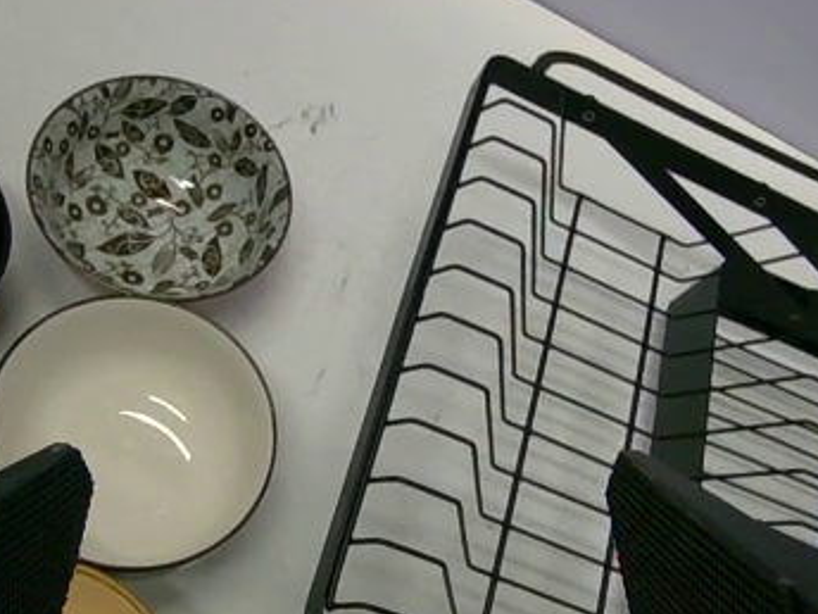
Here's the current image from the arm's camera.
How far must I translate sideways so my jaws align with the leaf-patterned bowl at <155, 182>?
left by 4.4 in
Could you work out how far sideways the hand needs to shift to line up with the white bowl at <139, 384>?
left by 4.1 in
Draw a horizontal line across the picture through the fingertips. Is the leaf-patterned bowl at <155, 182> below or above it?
above
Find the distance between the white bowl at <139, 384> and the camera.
roughly 16.2 in
